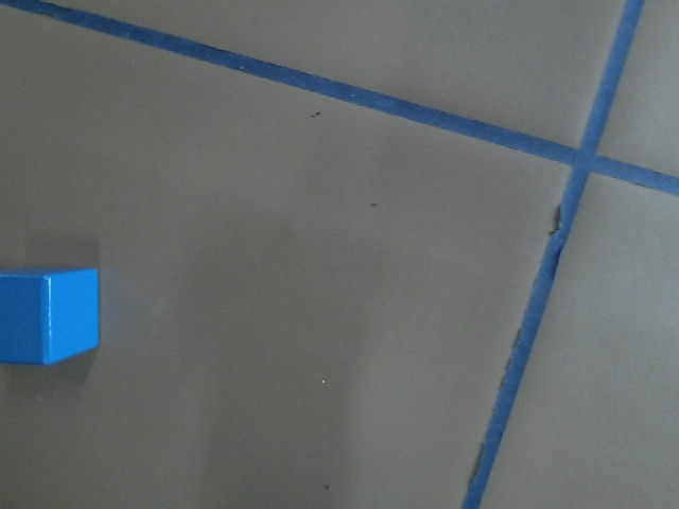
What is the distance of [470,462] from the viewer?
299mm

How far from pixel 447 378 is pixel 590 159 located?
15.4 cm

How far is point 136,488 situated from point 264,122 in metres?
0.25

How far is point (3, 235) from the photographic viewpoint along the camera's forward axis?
0.32m

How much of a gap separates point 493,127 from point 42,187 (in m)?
0.28

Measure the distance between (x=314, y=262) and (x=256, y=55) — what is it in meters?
0.13

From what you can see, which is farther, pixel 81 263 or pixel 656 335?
pixel 81 263

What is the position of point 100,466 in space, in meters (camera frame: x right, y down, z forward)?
(-0.157, 0.139, 0.320)

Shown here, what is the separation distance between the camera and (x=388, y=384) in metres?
0.30

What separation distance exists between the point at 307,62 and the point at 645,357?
0.878 ft

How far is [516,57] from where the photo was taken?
287mm

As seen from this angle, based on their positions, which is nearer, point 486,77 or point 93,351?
point 486,77

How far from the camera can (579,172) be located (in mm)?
287

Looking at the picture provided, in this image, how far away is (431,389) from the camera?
299 millimetres

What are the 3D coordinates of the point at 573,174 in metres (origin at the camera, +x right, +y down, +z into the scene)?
(0.136, -0.046, 0.287)

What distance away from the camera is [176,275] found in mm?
310

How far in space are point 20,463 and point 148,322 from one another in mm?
132

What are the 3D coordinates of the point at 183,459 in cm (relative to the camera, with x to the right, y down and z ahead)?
(-10.1, 13.3, 31.5)

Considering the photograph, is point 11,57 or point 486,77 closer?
point 486,77

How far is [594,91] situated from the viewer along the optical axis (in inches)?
11.20

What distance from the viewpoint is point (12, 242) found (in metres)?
0.32
